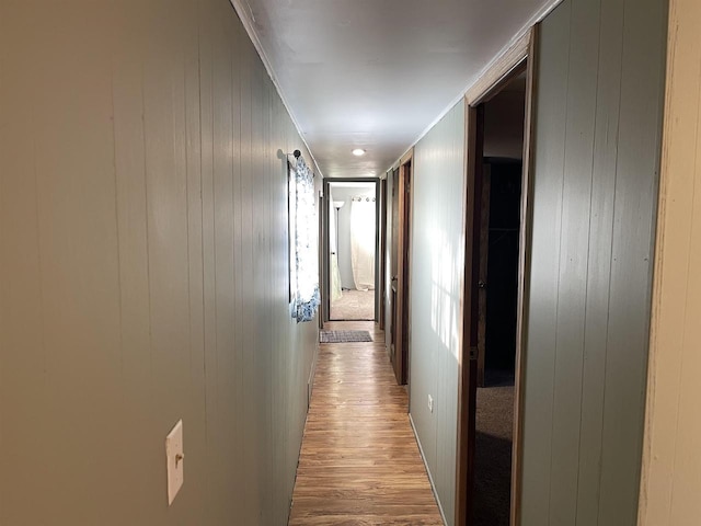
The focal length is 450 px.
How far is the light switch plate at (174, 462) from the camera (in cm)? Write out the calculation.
Endpoints: (181, 419), (168, 504)
Physical size ≈ 15.2 cm
Apparent size = sqrt((181 - 168)^2 + (504 - 419)^2) = 86 px
Depth = focal length * physical size / apparent size = 450 * 15.2 / 86 = 79.5 cm
